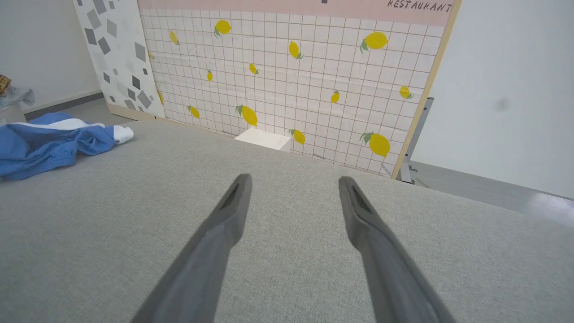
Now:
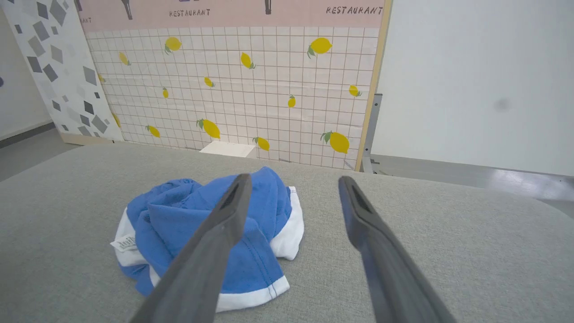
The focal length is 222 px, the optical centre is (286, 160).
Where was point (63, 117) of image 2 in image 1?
[111, 89]
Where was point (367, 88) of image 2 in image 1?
[420, 90]
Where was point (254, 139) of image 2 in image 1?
[290, 131]
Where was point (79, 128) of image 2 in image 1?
[125, 101]
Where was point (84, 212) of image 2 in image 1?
[138, 191]
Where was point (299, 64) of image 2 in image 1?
[349, 58]
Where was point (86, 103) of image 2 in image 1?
[134, 78]
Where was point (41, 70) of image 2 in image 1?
[96, 42]
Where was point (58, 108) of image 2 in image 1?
[108, 80]
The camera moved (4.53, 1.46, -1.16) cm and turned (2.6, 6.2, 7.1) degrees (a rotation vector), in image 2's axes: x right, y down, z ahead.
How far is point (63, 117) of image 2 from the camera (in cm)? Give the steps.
In image 1: (111, 89)
Lens distortion: too large to triangulate
Depth by eye: about 126.7 cm
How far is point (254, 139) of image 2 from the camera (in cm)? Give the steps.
In image 1: (290, 131)
Lens distortion: small
Without the rotation = (290, 131) rotated by (-2.6, -6.2, -7.1) degrees = (263, 142)
Shift in x = 263 - 254 = 9 px, too small to triangulate
Depth by eye: about 102.0 cm
